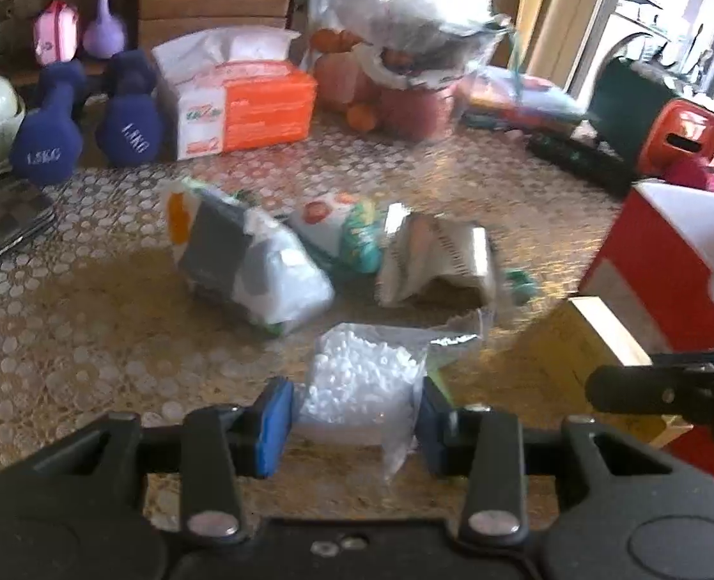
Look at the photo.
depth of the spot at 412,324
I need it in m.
0.308

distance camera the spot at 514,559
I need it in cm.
5.4

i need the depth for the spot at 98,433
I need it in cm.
8.5

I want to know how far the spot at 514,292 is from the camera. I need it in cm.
32.6

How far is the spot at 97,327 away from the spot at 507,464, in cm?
25.7

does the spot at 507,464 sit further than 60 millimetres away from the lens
yep

